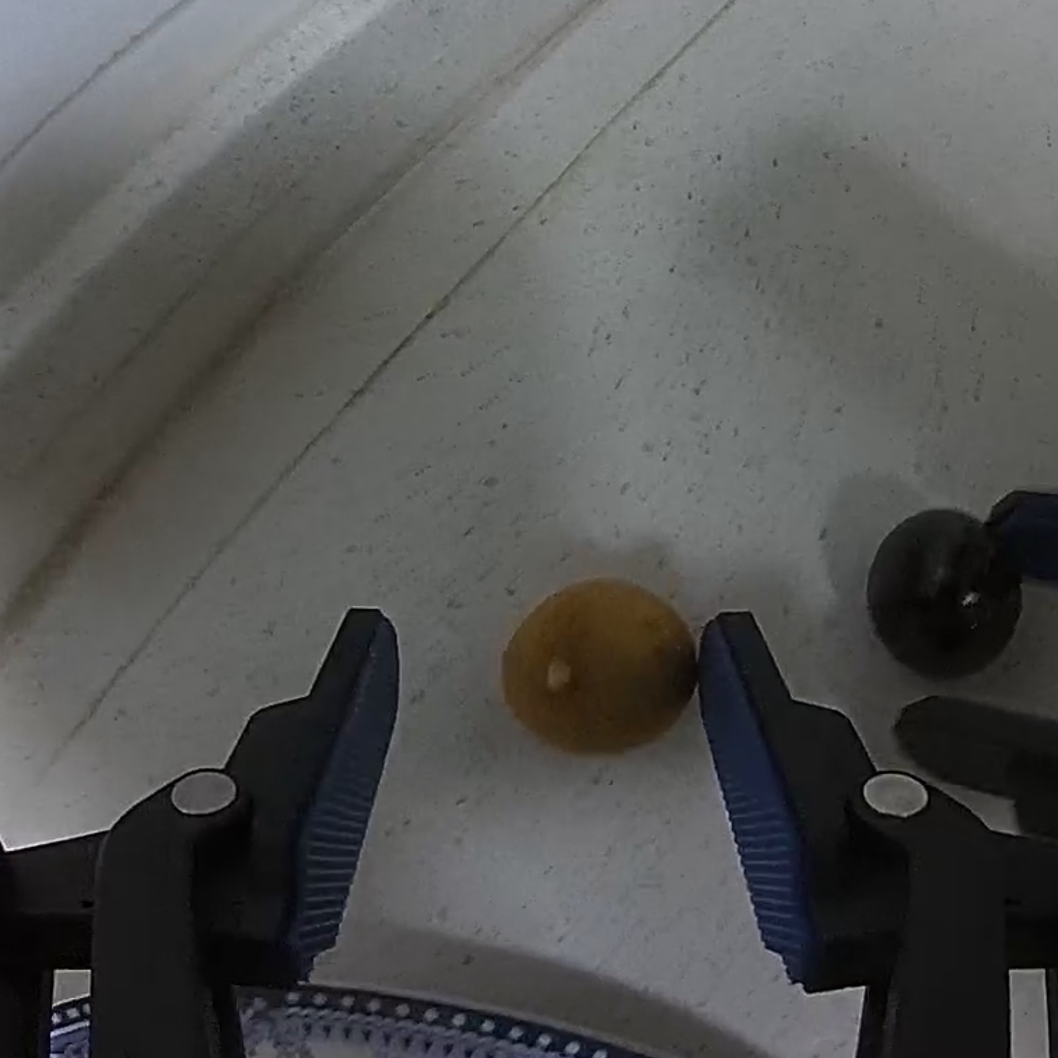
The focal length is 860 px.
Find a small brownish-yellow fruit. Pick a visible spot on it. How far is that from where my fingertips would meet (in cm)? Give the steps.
Where the fingertips would meet: at (546, 638), depth ≈ 13.1 cm
Small brownish-yellow fruit: at (596, 679), depth ≈ 11.8 cm
Forward = object depth - fingertip depth = 11.8 - 13.1 = -1.3 cm
Right of the fingertips ≈ 0.7 cm
Down from the fingertips ≈ 0.3 cm
Total distance = sqrt(forward^2 + right^2 + down^2) = sqrt((-1.3)^2 + 0.7^2 + 0.3^2) = 1.5 cm
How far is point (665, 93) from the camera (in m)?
0.191
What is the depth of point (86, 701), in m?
0.139
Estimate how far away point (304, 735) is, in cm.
8.9
